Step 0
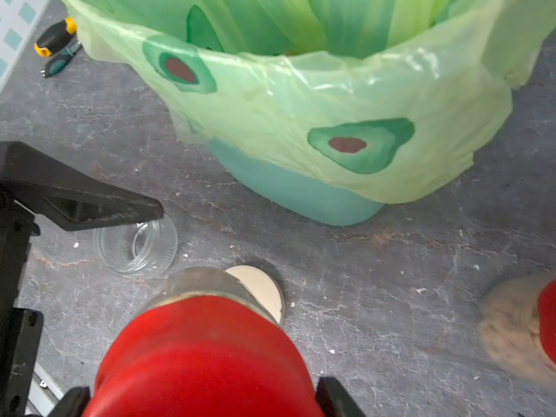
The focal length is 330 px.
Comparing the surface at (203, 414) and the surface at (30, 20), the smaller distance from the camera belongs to the surface at (203, 414).
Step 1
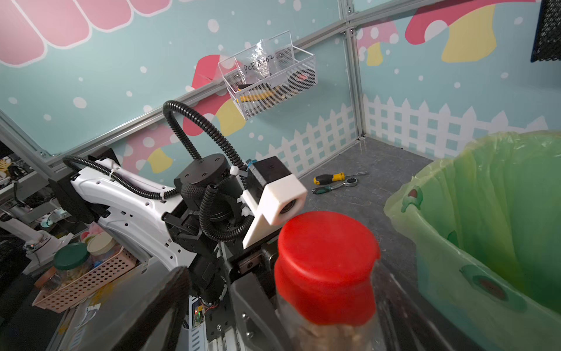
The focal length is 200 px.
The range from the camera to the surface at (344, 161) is 78.0 centimeters.
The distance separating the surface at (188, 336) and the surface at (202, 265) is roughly 18.6 centimeters.
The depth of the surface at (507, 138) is 26.6 centimeters.
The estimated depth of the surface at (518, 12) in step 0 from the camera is 12.5 centimeters.
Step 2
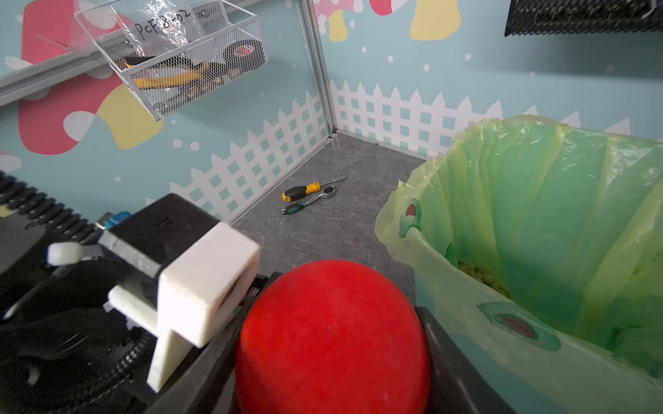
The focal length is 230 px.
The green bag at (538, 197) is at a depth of 27.7 centimeters.
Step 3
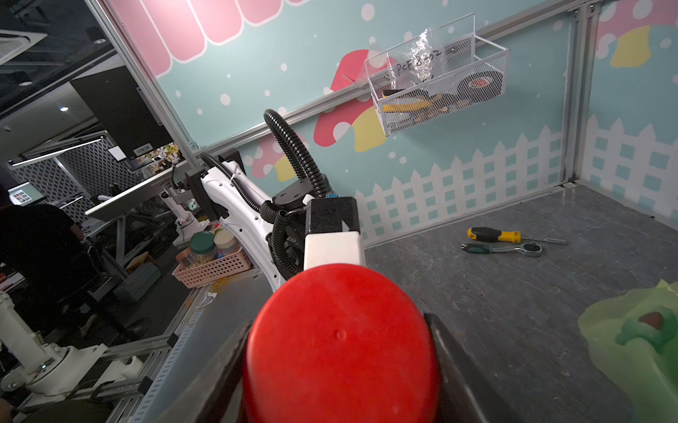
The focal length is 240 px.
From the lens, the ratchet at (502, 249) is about 55.2 centimeters away.
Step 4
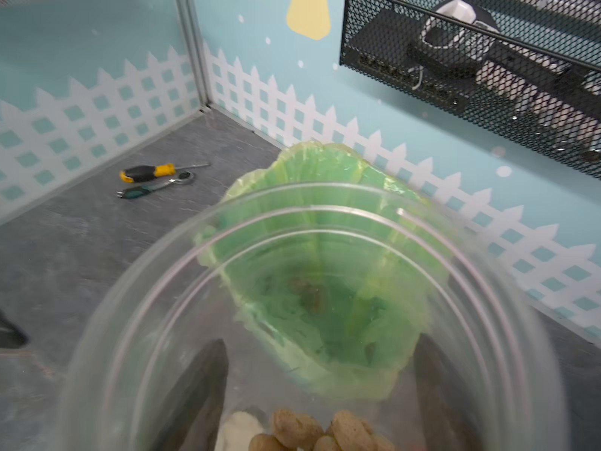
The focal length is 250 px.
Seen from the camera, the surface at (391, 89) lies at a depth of 48.1 centimeters.
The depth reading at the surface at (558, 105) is 23.9 centimeters.
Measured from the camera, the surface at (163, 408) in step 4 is 6.8 centimeters away.
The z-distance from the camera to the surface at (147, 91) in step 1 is 56.7 centimeters.
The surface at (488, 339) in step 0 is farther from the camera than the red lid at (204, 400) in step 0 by 22.0 centimeters.
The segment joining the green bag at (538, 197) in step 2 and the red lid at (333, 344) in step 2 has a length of 32.9 centimeters.
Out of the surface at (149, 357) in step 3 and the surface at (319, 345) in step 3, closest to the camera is the surface at (319, 345) in step 3.
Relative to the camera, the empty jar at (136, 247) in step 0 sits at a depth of 39.5 centimeters.
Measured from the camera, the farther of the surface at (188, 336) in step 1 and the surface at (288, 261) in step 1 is the surface at (188, 336) in step 1.
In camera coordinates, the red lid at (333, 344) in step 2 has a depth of 6.9 centimeters.
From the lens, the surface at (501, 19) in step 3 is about 54.8 centimeters away.
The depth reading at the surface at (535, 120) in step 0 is 37.0 centimeters.
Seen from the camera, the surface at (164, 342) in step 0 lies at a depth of 7.8 centimeters.
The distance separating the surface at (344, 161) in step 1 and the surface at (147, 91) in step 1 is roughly 69.9 centimeters.
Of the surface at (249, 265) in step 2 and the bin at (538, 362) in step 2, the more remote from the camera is the bin at (538, 362) in step 2.
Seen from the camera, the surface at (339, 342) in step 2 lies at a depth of 7.0 centimeters.
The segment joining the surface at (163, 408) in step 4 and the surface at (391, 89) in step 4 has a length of 55.0 centimeters.
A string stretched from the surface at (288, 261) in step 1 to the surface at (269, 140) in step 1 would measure 68.0 centimeters.
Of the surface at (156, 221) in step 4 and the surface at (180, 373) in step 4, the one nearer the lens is the surface at (180, 373) in step 4.
